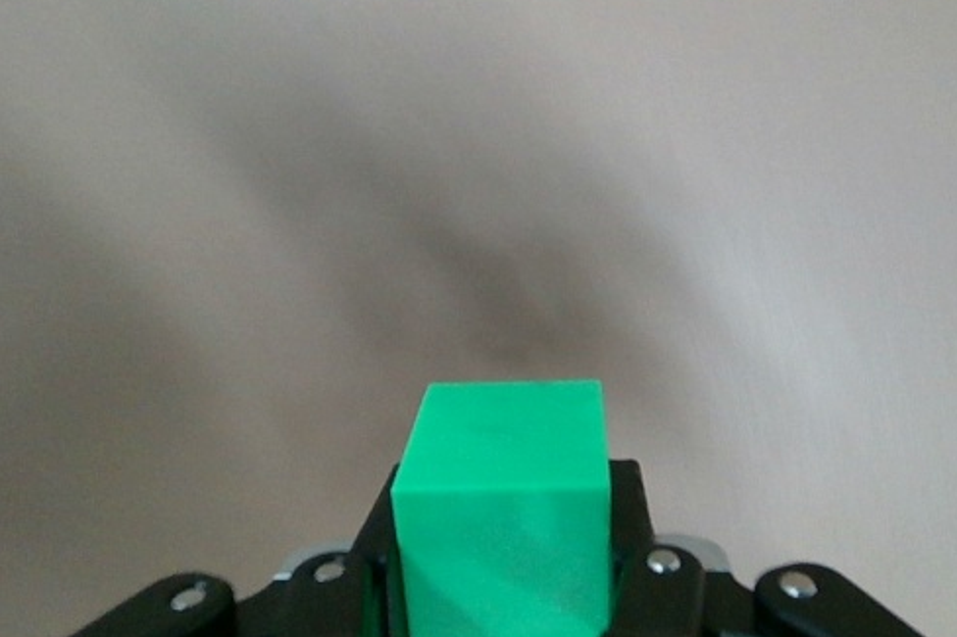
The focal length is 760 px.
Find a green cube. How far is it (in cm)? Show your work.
Pixel: (503, 481)
Endpoints: (395, 521), (609, 516)
Size in the image = sqrt((609 - 395)^2 + (521 - 516)^2) = 214 px
Real size ≈ 3.3 cm
Depth = focal length * real size / size in the image = 760 * 3.3 / 214 = 11.7 cm
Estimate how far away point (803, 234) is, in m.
0.23
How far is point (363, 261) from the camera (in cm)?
23.7
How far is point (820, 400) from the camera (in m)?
0.23
